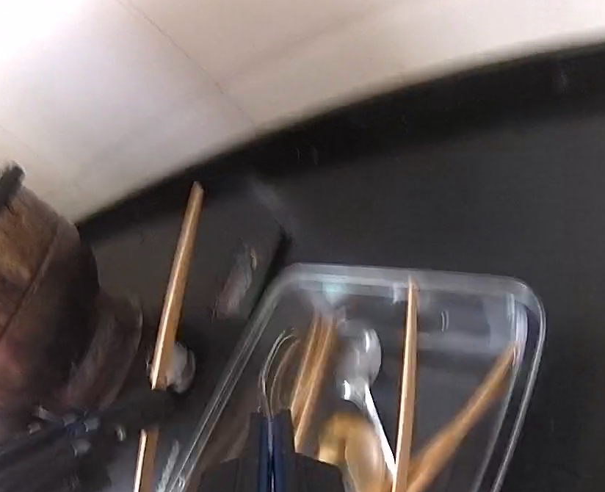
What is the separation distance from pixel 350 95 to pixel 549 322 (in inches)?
14.35

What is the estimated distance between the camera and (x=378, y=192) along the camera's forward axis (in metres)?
0.421

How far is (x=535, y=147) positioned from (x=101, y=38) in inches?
21.77

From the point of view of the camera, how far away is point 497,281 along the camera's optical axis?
0.282m

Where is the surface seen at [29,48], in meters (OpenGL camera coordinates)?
(-0.423, 0.340, -0.585)

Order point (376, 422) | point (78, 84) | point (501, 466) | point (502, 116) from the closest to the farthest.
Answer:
point (501, 466)
point (376, 422)
point (502, 116)
point (78, 84)

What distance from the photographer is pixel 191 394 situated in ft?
1.256

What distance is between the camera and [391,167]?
1.422 feet

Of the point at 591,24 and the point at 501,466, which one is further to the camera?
the point at 591,24

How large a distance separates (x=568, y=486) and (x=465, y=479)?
0.200ft

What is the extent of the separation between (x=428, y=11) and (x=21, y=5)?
56.1 centimetres

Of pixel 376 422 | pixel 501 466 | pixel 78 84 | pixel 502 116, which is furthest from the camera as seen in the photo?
pixel 78 84

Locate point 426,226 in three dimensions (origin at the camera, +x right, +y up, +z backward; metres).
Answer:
(0.099, 0.017, -0.355)

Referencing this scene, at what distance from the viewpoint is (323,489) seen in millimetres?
87

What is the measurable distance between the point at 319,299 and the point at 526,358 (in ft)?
0.569

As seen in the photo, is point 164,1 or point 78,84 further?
point 78,84

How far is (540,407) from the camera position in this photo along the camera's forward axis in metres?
0.216

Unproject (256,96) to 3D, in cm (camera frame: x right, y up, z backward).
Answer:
(-5.6, 19.7, -57.0)

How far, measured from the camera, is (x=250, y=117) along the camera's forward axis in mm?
599

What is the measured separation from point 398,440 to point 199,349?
0.230 meters

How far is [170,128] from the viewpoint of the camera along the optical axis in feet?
2.169

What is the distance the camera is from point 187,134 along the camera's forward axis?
2.177 ft

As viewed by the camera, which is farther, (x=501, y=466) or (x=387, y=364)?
(x=387, y=364)
